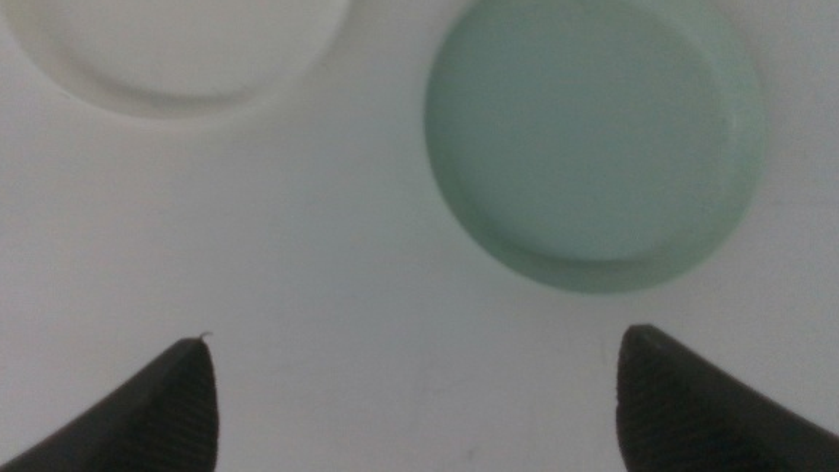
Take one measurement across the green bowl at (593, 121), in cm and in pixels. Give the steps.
Physical size ≈ 18.9 cm
Edges: (424, 129), (763, 118)
Size in the image = sqrt((763 - 424)^2 + (129 - 118)^2) = 339 px
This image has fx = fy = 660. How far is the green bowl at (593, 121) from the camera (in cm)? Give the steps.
Depth = focal length * physical size / size in the image = 660 * 18.9 / 339 = 36.8 cm
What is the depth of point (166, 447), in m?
0.096
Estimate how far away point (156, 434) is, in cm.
9.3
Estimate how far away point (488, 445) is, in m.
0.342
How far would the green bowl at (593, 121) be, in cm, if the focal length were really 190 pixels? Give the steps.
Depth = focal length * physical size / size in the image = 190 * 18.9 / 339 = 10.6 cm
